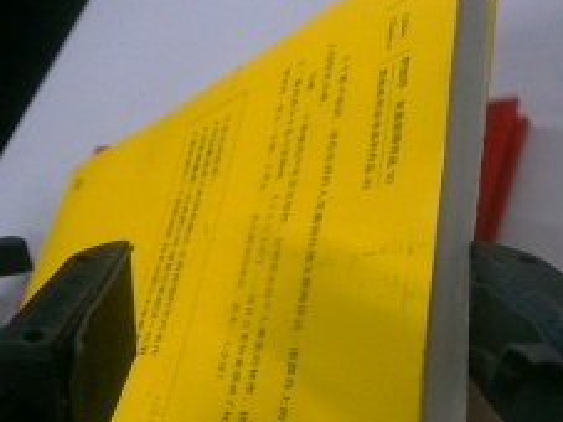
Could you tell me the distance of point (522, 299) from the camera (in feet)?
0.256

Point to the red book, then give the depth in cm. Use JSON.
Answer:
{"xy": [502, 150], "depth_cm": 14.3}

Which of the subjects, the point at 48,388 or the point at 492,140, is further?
the point at 492,140

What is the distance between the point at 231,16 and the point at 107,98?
11.7 centimetres

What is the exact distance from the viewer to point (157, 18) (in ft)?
1.257

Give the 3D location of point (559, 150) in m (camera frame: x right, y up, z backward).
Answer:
(0.071, 0.015, -0.143)

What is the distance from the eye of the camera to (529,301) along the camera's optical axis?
0.076 m

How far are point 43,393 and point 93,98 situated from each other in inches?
14.27

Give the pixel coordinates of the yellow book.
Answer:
(306, 251)

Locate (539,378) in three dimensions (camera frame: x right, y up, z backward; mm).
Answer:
(34, -22, -73)

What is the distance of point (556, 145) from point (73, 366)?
130 mm

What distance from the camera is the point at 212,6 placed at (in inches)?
13.00

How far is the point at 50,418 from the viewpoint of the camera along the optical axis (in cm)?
6.4

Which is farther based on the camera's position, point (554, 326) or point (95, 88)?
point (95, 88)

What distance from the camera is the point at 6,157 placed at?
0.472m

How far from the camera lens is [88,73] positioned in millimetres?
429

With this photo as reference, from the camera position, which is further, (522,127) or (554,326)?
(522,127)

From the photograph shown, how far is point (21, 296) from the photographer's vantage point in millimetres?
310

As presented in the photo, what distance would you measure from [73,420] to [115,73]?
1.180 feet
